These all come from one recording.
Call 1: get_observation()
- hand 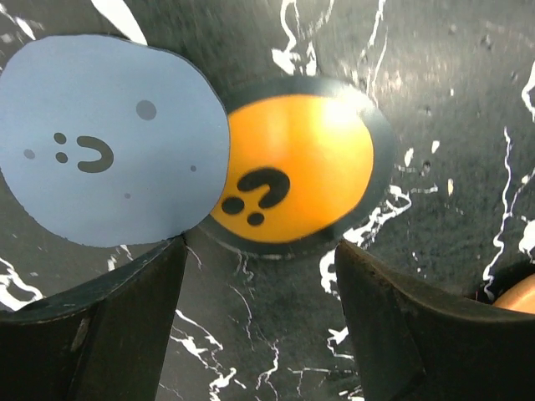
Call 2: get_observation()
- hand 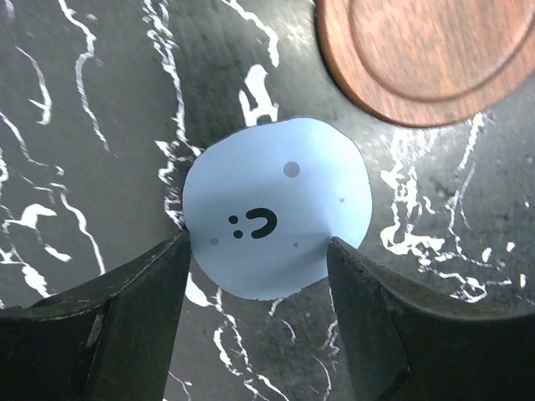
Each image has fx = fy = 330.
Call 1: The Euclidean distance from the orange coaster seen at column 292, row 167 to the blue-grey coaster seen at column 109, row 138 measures 0.071 m.
